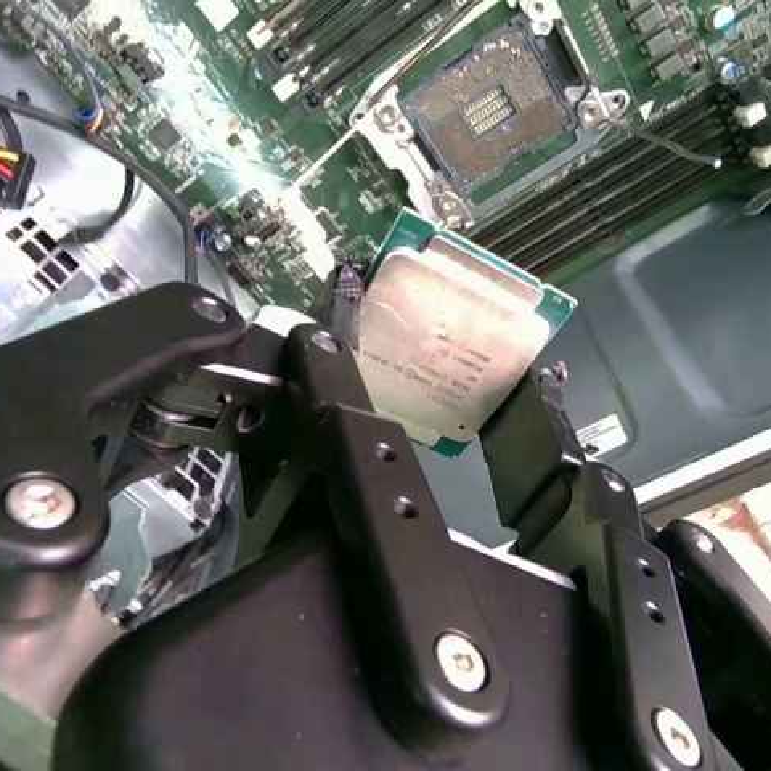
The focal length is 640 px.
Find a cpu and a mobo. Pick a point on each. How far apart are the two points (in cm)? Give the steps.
Cpu: at (458, 322), depth ≈ 14.5 cm
Mobo: at (267, 95), depth ≈ 26.8 cm
Difference in the image plane ≈ 12.7 cm
Depth difference = 26.8 − 14.5 = 12.3 cm
Straight-line distance = √(difference in the image plane² + depth difference²) = √(12.7² + 12.3²) = 17.7 cm
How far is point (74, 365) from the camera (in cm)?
8.1
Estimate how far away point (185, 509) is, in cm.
30.0
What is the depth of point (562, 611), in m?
0.089
